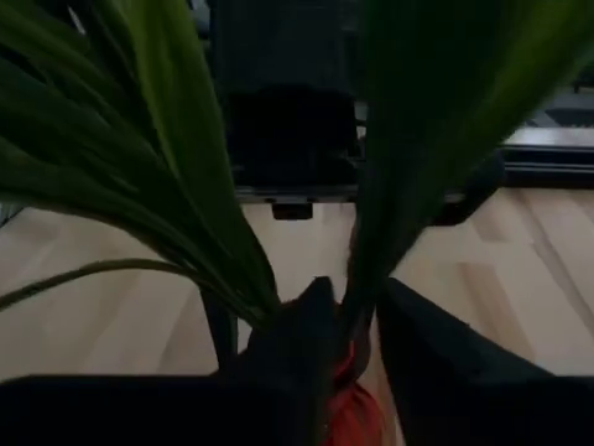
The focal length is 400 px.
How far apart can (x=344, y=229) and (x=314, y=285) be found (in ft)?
0.881

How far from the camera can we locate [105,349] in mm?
259

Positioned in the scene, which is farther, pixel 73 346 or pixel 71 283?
pixel 71 283

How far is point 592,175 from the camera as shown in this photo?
16.19 inches

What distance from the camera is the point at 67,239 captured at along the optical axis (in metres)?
0.360

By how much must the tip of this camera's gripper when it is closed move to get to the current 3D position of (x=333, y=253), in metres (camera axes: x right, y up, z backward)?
(0.014, -0.006, -0.225)

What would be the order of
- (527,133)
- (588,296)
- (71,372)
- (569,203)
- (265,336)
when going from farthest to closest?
(527,133), (569,203), (588,296), (71,372), (265,336)

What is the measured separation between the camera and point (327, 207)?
1.292 feet

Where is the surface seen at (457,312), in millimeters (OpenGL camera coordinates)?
(113, -63, -276)

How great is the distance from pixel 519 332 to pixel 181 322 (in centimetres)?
22.7

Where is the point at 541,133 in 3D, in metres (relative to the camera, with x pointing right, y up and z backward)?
(0.341, 0.125, -0.539)

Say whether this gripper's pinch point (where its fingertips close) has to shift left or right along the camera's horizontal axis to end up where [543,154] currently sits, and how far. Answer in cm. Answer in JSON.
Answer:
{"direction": "right", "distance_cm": 26.9}

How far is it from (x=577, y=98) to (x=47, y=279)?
4.032m

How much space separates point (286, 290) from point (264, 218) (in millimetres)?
100

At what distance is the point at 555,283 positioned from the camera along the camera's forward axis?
297mm

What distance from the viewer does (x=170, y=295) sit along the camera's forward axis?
0.299 metres

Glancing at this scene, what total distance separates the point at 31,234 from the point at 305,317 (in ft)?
1.223

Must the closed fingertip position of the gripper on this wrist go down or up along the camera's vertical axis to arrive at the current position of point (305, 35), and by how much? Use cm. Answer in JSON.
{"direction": "up", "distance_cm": 8.3}

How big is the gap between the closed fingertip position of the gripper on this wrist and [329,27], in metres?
0.091

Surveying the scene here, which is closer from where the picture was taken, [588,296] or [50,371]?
[50,371]

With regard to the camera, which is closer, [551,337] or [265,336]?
[265,336]

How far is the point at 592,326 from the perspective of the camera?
26.1 centimetres

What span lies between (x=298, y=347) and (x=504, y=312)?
25.8 centimetres

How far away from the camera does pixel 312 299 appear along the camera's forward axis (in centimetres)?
8.8

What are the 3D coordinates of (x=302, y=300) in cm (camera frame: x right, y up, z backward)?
(0.1, -1.7, -8.8)

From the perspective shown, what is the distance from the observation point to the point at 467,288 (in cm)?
29.6

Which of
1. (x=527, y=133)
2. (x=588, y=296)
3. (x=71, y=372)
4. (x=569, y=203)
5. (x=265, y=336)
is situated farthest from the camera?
(x=527, y=133)
